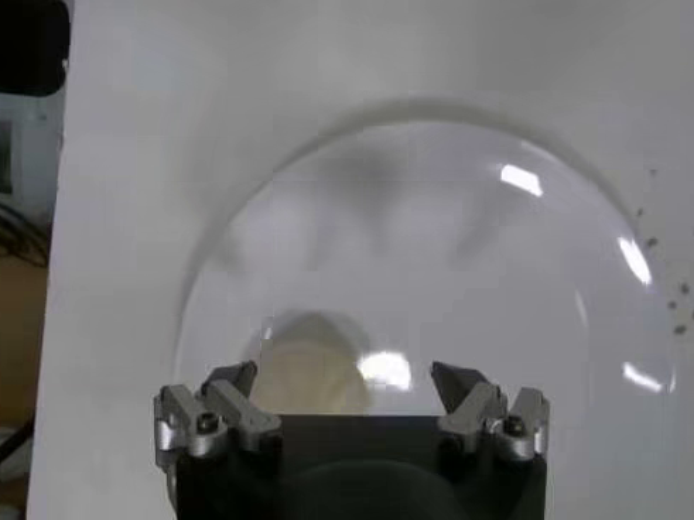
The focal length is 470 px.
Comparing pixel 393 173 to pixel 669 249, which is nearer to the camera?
pixel 393 173

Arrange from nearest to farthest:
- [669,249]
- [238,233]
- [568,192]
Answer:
[238,233], [568,192], [669,249]

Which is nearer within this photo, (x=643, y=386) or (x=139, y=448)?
(x=139, y=448)

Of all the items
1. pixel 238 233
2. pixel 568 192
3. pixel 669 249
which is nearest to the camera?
pixel 238 233

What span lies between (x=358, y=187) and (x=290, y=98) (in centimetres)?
7.6

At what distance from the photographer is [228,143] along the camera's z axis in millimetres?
305

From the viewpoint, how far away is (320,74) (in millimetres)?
313

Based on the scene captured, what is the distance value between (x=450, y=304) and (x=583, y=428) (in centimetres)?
12.7

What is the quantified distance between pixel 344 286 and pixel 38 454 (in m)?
0.223

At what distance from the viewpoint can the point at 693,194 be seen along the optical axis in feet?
1.124

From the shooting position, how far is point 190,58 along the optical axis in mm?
303

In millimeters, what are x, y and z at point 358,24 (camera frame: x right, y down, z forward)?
(7, -158, 317)

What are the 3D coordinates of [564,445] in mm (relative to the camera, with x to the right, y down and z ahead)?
(149, 127, 326)

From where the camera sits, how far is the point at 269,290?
29.6 centimetres

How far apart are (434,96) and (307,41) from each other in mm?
93

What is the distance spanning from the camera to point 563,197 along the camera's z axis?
0.312m

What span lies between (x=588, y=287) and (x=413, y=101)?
173 mm

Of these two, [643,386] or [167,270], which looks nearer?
[167,270]

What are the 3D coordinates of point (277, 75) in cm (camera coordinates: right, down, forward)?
(-4.6, -12.2, 30.9)

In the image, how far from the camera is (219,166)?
11.96 inches

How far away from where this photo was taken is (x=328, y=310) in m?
0.307

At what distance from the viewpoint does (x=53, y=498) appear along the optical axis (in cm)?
28.7

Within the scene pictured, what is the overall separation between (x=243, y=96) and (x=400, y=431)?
238mm
